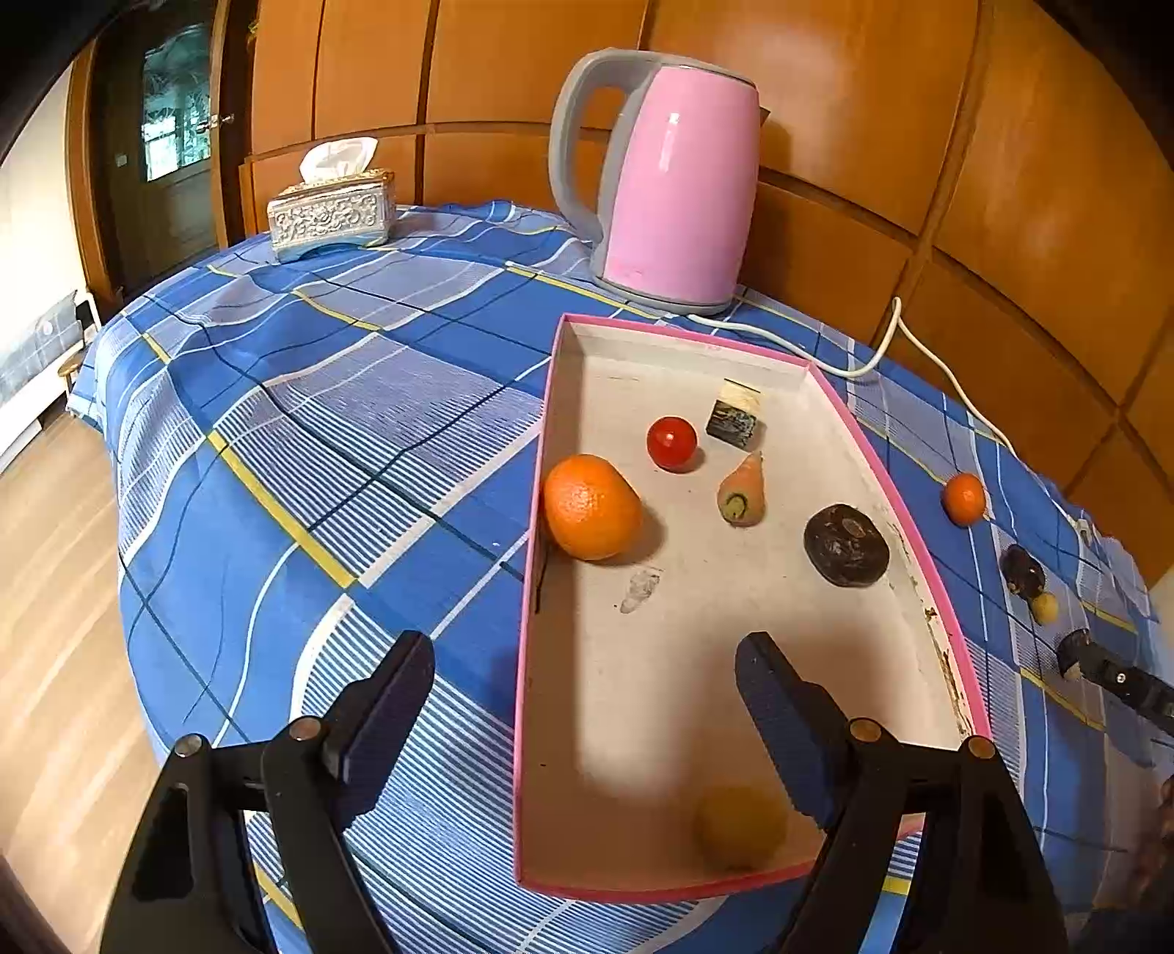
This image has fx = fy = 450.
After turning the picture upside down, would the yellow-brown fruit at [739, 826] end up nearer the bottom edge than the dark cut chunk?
no

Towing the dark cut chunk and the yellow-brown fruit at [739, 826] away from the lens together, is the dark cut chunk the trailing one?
no

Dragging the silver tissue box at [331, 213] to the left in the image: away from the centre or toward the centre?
away from the centre

